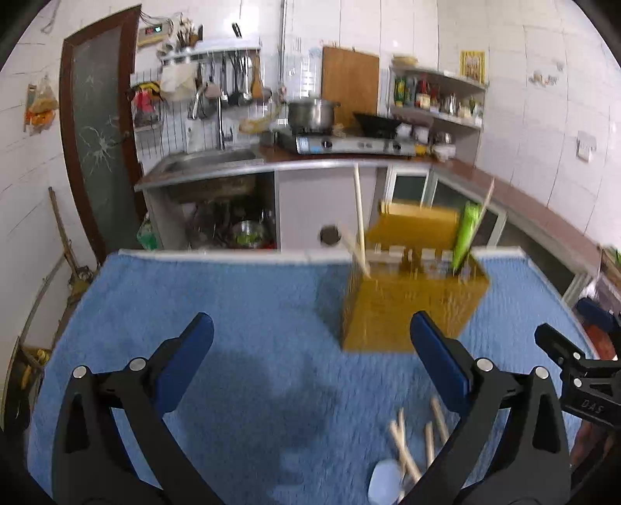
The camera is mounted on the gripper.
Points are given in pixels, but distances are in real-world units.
Prompt: How far off is the point at (256, 74) from the point at (165, 161)?
Response: Straight line: 72.3cm.

Prompt: Camera-to-point at (313, 415) range?
Response: That's 21.0cm.

Prompt: What distance separates the point at (165, 161) from the camera?
Response: Looks like 108.6cm.

Prompt: When you look at this picture and think about how far things are from the camera, which would you say is nearer, the point at (215, 166) or the point at (262, 155)?
Response: The point at (215, 166), it seems.

Prompt: From the camera, how far is the point at (329, 288)?
Response: I'd say 37.5cm.

Prompt: Depth of the point at (256, 74) from the viewer?
Response: I'd say 111.6cm.

Prompt: In this picture, how far from the camera is the point at (263, 161)?
Response: Somewhere near 99.0cm.

